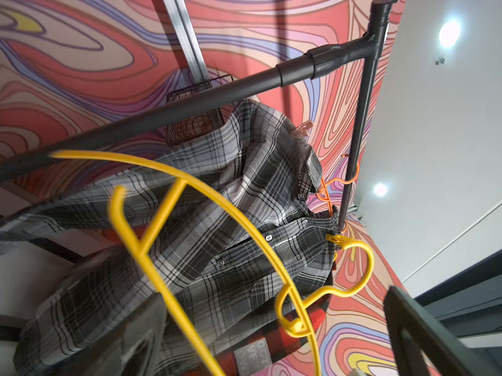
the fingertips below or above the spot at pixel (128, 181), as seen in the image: Below.
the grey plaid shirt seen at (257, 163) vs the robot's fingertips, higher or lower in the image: Higher.
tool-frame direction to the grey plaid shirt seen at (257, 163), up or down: Down.
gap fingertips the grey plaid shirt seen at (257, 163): 10.8 in.
